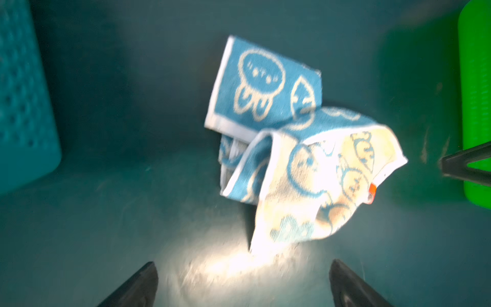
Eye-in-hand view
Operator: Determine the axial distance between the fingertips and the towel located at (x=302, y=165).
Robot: I'd say 0.072 metres.
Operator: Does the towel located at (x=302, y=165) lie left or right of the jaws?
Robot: Right, that's it.
